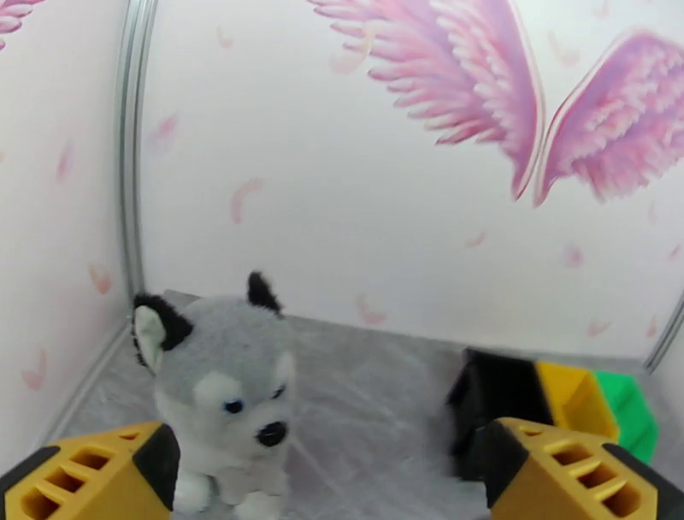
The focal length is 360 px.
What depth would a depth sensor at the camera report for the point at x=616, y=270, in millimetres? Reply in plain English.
From the lens, the point at x=616, y=270 is about 518 millimetres away.
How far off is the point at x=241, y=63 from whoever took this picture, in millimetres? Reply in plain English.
The point at x=241, y=63 sits 410 millimetres from the camera.
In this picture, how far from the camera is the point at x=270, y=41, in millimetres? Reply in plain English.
The z-distance from the camera to the point at x=270, y=41 is 395 millimetres.
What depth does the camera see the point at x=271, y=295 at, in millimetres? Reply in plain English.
The distance between the lens and the point at x=271, y=295 is 249 millimetres.
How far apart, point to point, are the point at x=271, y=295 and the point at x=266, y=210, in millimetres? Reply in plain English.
The straight-line distance between the point at x=271, y=295 and the point at x=266, y=210 is 284 millimetres.
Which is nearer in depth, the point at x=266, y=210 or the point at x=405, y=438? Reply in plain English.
In the depth comparison of the point at x=266, y=210 and the point at x=405, y=438, the closer one is the point at x=405, y=438.
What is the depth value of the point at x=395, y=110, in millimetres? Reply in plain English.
Along the camera's viewing axis, the point at x=395, y=110 is 435 millimetres out.
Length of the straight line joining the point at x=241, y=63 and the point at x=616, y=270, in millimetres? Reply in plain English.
Between the point at x=241, y=63 and the point at x=616, y=270, the distance is 730 millimetres.
